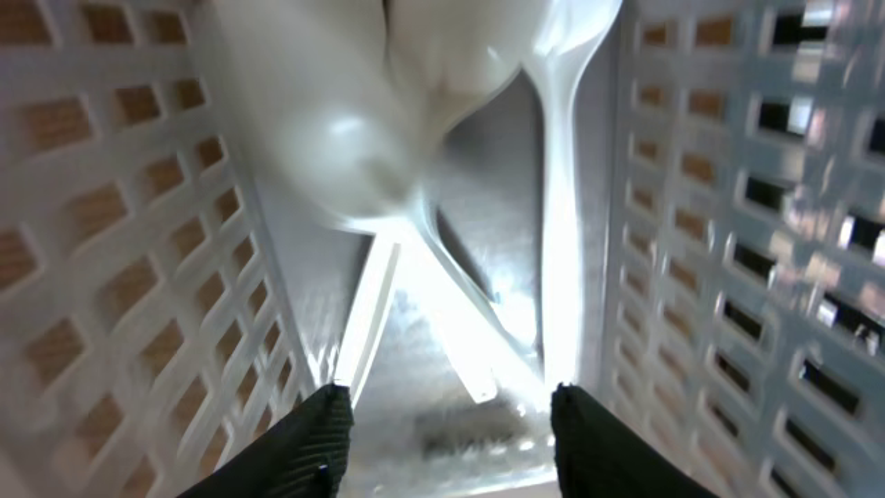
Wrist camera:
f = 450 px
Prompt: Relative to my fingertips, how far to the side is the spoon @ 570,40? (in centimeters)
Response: Right: 3 centimeters.

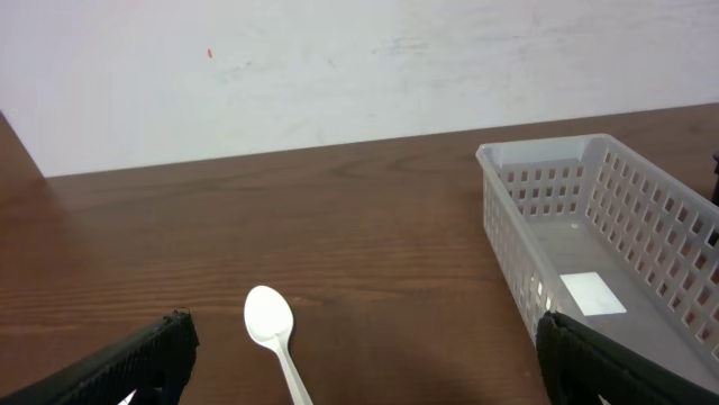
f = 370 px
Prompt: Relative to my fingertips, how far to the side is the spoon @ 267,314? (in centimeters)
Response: Left: 8 centimeters.

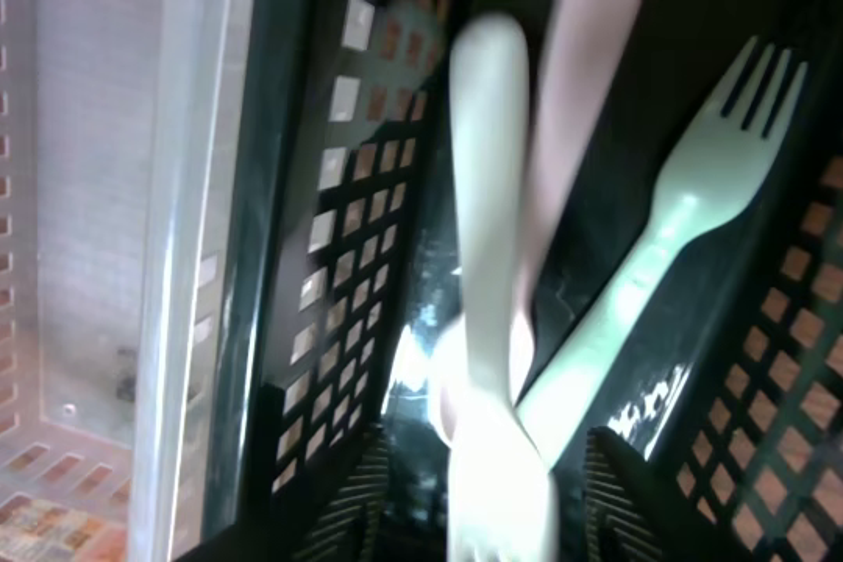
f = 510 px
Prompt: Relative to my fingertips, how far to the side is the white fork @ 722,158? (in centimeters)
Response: Right: 7 centimeters.

